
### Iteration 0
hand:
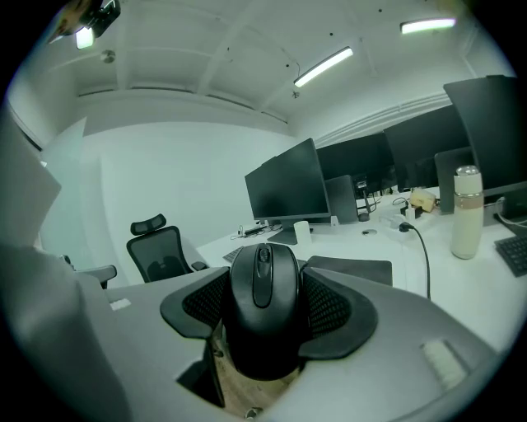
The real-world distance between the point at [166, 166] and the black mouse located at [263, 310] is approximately 200 cm.
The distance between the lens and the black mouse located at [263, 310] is 7 cm.
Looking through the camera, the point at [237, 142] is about 221 cm away.

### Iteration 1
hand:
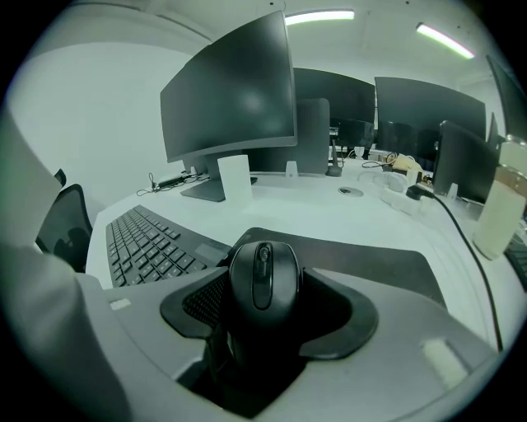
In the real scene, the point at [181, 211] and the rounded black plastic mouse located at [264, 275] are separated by 27 cm, point to point.
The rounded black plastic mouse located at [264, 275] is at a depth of 9 cm.
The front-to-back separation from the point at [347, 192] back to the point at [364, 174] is 14 cm.
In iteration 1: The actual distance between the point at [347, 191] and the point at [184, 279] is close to 36 cm.

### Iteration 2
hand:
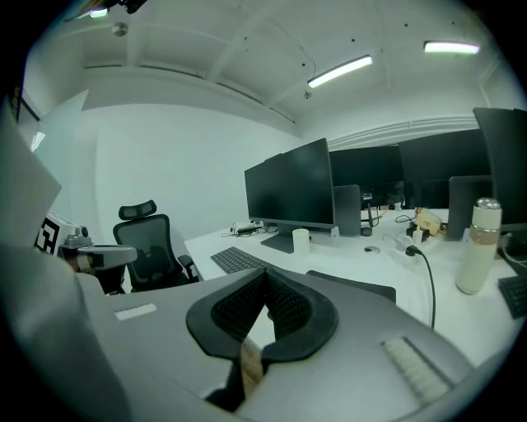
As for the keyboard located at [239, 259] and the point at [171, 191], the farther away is the point at [171, 191].
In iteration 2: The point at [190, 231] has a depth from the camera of 144 cm.
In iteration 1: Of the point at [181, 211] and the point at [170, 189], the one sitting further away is the point at [170, 189].
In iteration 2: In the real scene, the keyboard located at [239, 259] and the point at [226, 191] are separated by 151 cm, point to point.
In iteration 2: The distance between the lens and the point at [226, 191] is 182 cm.
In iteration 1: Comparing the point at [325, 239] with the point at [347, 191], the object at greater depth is the point at [347, 191].
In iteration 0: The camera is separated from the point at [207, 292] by 7 cm.
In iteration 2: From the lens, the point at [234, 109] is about 206 cm away.
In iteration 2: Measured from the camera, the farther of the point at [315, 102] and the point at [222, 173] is the point at [315, 102].
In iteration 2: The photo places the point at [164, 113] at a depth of 122 cm.
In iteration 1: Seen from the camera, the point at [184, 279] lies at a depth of 7 cm.
